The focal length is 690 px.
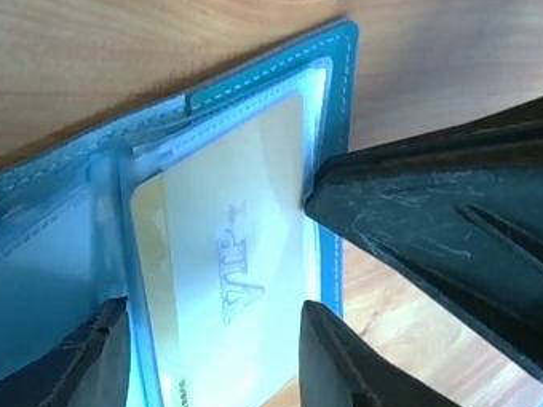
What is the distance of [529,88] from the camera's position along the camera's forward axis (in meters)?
0.286

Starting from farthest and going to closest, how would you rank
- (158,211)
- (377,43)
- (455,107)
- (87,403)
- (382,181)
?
(455,107) → (377,43) → (382,181) → (158,211) → (87,403)

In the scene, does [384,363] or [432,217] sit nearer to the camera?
[384,363]

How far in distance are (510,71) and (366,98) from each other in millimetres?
93

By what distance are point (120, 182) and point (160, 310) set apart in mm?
33

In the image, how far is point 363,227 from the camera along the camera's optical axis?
0.575ft

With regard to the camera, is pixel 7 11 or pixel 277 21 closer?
pixel 7 11

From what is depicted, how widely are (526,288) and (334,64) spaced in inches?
2.92

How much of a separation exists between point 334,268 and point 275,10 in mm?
85

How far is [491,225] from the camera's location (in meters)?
0.168

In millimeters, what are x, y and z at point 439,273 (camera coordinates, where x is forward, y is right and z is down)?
(180, 43, 18)

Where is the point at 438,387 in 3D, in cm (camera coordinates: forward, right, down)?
(36.4, 8.7, 9.6)

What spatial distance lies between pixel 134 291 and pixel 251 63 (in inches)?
2.17

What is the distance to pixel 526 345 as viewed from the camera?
0.180 m

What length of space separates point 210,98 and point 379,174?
0.157 feet

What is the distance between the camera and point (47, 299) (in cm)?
12.1

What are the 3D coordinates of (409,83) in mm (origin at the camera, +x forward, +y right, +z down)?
(211, 41, -35)

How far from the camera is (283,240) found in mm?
178

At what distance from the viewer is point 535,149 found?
163 mm

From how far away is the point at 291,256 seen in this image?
184mm

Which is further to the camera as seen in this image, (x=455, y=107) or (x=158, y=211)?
(x=455, y=107)

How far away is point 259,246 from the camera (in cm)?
17.0

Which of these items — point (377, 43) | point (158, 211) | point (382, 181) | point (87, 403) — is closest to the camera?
point (87, 403)
